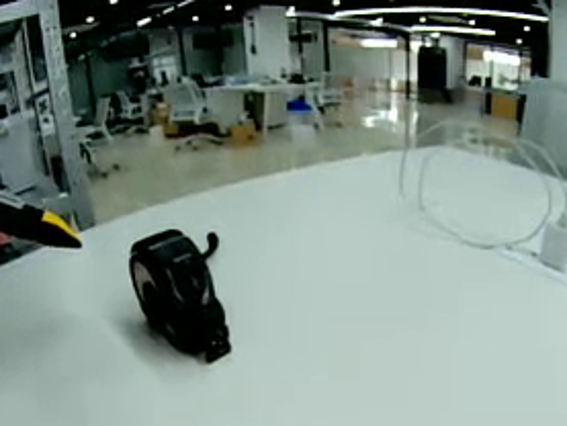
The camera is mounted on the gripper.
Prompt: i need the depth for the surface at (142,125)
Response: 5.47 meters

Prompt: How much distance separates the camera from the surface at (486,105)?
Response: 5.68 meters

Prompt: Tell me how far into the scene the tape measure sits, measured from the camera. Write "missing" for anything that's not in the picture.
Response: 0.31 meters

